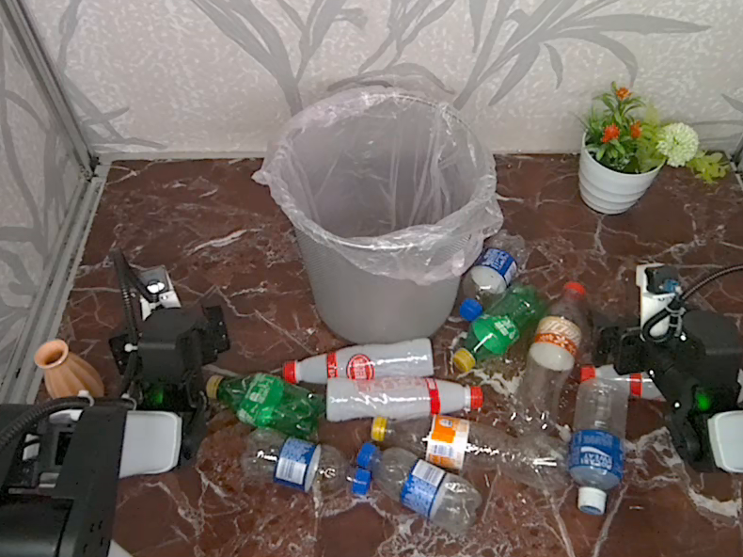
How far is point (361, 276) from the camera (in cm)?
79.2
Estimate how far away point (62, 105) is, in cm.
114.0
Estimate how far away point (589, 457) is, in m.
0.833
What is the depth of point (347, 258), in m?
0.777
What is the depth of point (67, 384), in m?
0.860
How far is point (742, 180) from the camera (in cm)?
124.6
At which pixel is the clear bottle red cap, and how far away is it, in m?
(556, 344), 0.930 m
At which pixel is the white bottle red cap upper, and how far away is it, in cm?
(414, 358), 91.7 cm
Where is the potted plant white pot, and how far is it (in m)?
(605, 190), 1.094 m
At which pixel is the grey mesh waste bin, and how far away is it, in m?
(357, 302), 0.904 m
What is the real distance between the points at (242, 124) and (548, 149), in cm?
55.4
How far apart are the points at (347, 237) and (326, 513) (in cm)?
35.0
